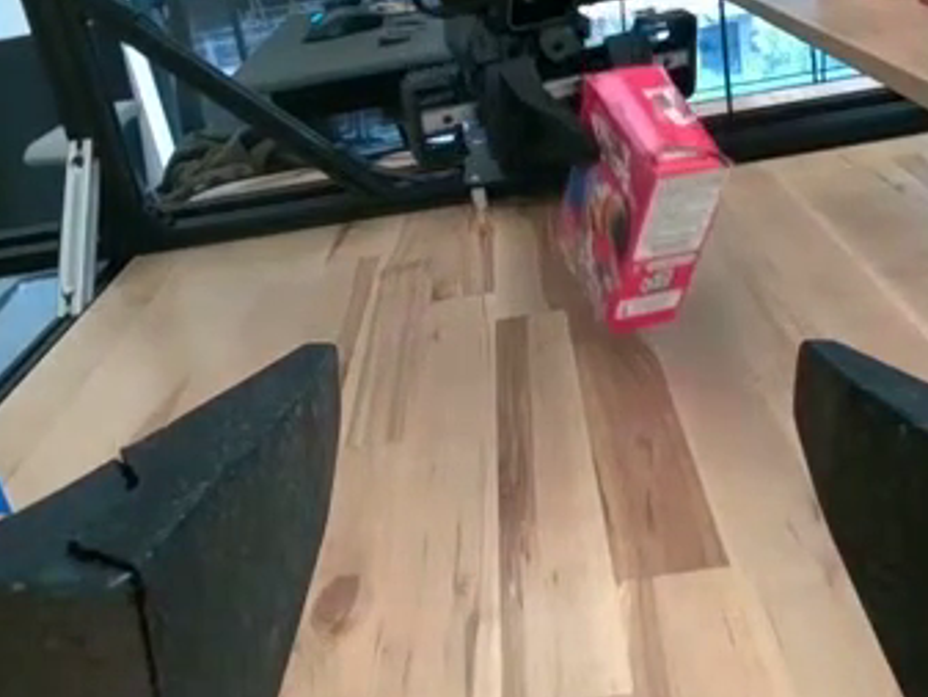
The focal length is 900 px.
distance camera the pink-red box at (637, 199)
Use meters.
I'd estimate 0.42 meters.
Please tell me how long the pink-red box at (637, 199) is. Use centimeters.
About 13 centimeters, I think.
